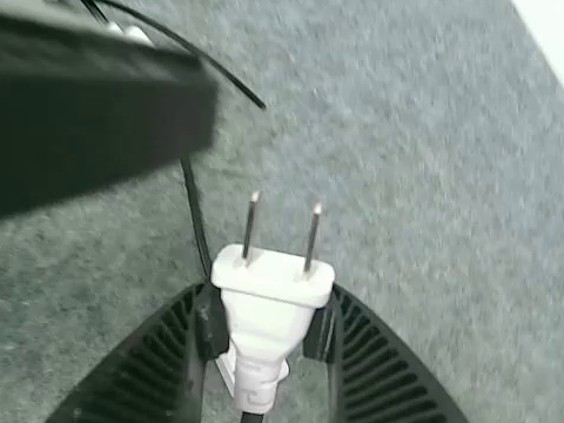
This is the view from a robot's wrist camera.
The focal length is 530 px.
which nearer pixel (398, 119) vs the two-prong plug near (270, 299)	the two-prong plug near (270, 299)
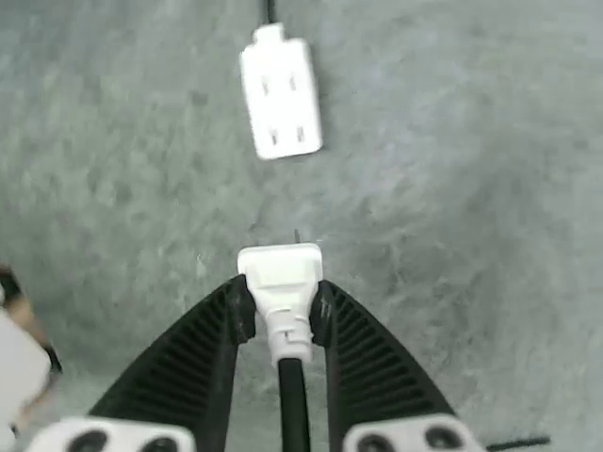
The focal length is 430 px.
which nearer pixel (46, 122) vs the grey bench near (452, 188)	pixel (46, 122)
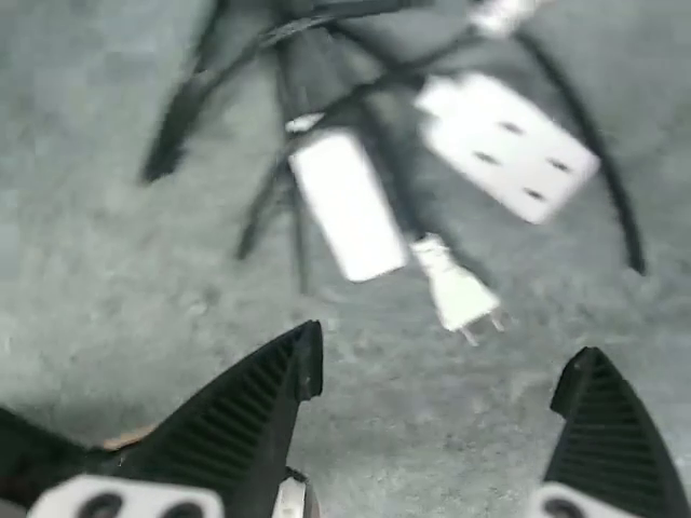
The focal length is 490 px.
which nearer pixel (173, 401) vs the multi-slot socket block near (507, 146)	the multi-slot socket block near (507, 146)
